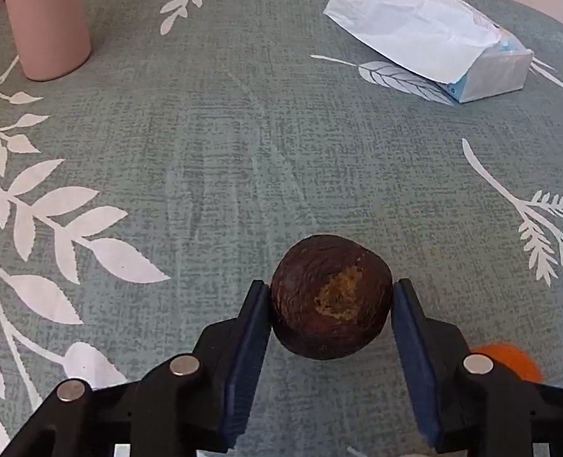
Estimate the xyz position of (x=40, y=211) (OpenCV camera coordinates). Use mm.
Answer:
(-127, -6, 178)

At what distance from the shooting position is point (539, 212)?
0.198m

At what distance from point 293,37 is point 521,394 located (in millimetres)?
304

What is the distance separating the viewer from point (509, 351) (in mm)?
122

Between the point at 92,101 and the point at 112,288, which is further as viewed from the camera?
the point at 92,101

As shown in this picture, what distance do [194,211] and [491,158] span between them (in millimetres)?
184

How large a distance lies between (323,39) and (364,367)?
0.854ft

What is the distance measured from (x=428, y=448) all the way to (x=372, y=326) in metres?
0.062

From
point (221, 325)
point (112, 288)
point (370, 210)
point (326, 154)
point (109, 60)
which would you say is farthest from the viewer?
point (109, 60)

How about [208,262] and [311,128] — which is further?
[311,128]

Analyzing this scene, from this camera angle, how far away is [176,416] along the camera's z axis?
68mm

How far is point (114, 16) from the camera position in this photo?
30.9 centimetres

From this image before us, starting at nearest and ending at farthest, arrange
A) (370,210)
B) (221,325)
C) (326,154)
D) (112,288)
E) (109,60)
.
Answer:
(221,325) < (112,288) < (370,210) < (326,154) < (109,60)

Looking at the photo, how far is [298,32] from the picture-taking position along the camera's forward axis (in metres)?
0.301

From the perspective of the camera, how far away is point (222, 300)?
0.529 ft

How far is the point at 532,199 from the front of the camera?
0.204 metres

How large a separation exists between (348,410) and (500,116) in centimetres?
23.4

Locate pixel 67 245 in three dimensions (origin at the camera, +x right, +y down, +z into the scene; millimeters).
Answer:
(-103, 10, 170)

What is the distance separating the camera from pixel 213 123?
22.4 centimetres

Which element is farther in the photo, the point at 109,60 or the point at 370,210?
the point at 109,60

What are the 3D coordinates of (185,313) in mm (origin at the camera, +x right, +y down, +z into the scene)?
(-40, 35, 156)

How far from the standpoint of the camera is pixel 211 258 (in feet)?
0.568

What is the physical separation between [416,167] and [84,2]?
1.188 ft
